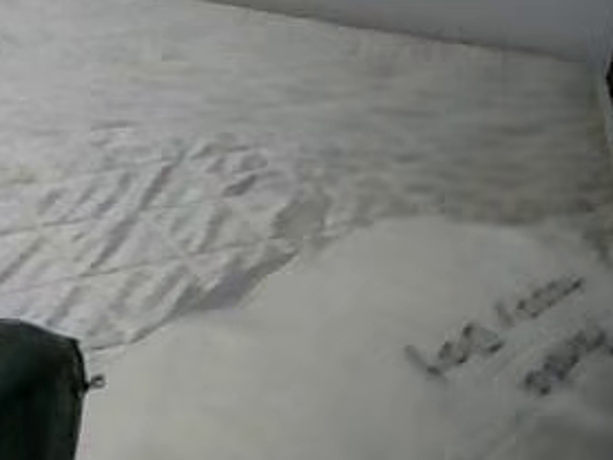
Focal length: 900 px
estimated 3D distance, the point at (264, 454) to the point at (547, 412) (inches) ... 5.7
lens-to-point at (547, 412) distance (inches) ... 17.1
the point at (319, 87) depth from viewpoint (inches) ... 45.3
